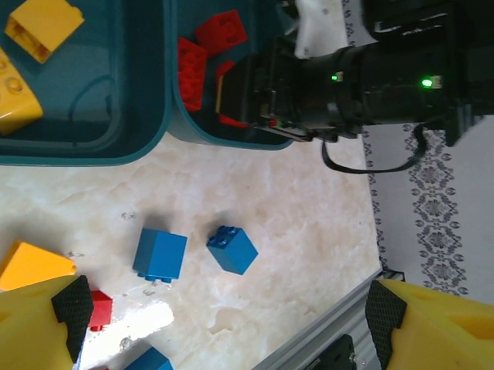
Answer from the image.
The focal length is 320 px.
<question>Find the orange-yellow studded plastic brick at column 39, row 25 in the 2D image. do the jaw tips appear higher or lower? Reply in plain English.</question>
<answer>In the 2D image, the jaw tips appear lower than the orange-yellow studded plastic brick at column 39, row 25.</answer>
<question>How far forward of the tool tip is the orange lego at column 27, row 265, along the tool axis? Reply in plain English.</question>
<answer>The orange lego at column 27, row 265 lies ahead of the gripper tips, along the gripper axis, by 3.8 inches.</answer>
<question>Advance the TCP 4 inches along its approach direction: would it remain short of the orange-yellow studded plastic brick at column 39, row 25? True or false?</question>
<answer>True</answer>
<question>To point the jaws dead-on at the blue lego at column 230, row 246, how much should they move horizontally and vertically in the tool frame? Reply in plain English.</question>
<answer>Aligning the claw with the blue lego at column 230, row 246 in gripper coordinates takes 0.1 inches to the right and 5.3 inches down.</answer>
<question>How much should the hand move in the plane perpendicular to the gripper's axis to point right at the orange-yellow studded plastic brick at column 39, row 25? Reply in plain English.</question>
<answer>For a straight-on approach to the orange-yellow studded plastic brick at column 39, row 25, shift the end effector 5.3 inches to the left and 2.7 inches up.</answer>
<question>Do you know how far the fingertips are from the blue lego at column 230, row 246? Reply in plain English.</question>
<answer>The Euclidean distance from the gripper fingertips to the blue lego at column 230, row 246 is 9.3 inches.</answer>
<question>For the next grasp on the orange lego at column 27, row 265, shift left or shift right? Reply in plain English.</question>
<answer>The lateral correction needed for the orange lego at column 27, row 265 is to the left.</answer>
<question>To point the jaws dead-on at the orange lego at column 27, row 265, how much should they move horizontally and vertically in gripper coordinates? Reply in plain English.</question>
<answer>To line the gripper up with the orange lego at column 27, row 265 in its own frame, it should move 5.4 inches to the left and 3.0 inches down.</answer>
